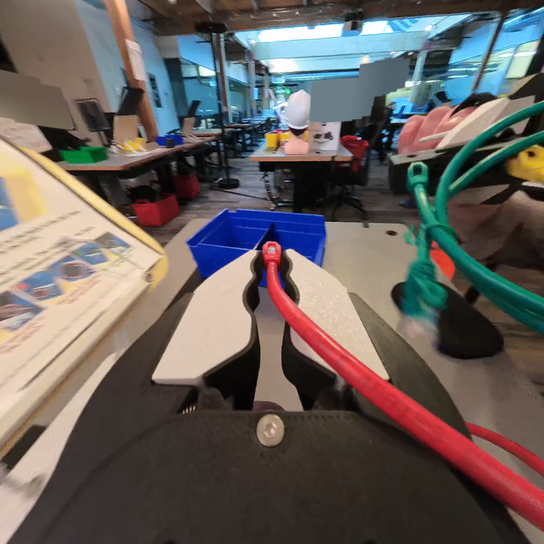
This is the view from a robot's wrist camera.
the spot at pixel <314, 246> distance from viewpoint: 0.635 metres
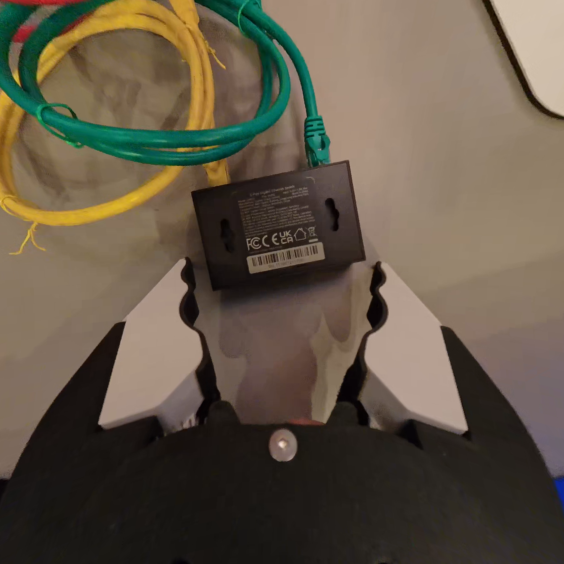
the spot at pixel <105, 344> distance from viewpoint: 0.076 metres
